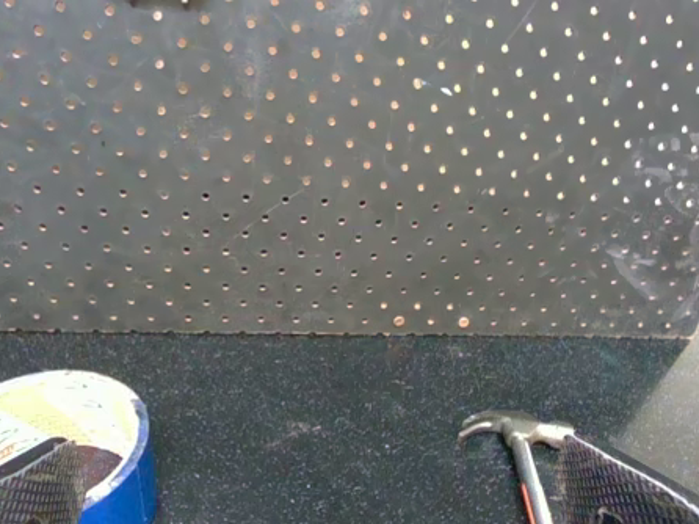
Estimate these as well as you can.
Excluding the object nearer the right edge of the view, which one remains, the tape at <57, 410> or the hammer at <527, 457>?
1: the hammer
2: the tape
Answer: 2
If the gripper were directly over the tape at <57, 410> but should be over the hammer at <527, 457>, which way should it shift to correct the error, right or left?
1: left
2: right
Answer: 2
